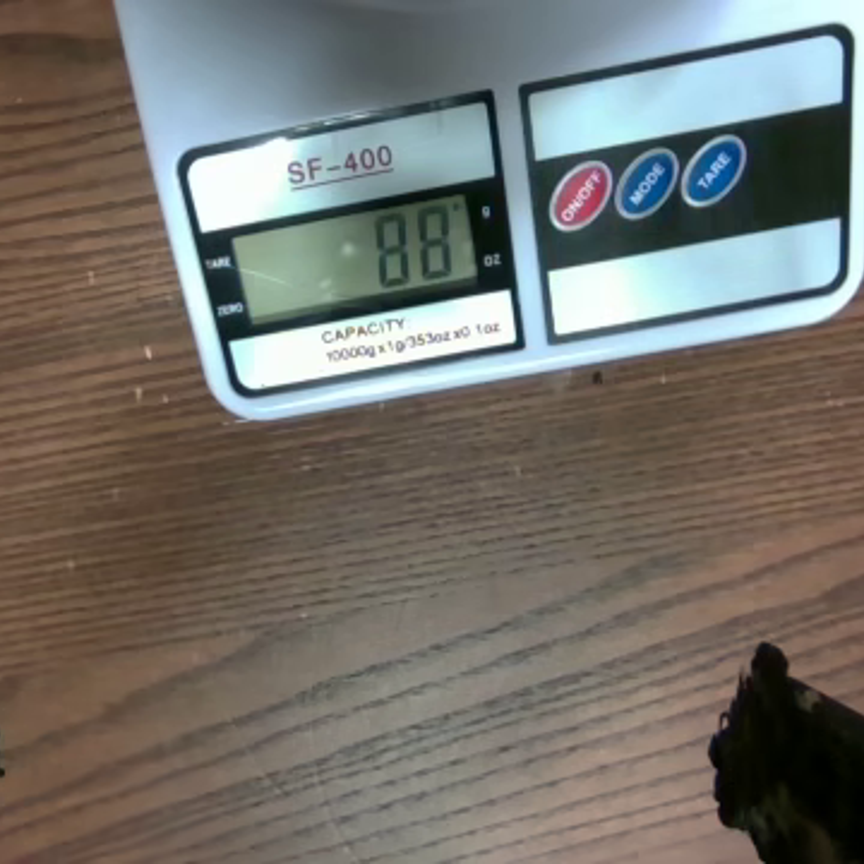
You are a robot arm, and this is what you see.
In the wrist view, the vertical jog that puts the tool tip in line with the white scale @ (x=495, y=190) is five centimetres up.
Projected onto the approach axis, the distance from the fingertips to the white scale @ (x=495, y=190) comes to ten centimetres.
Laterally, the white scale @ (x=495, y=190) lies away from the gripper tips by three centimetres to the right.
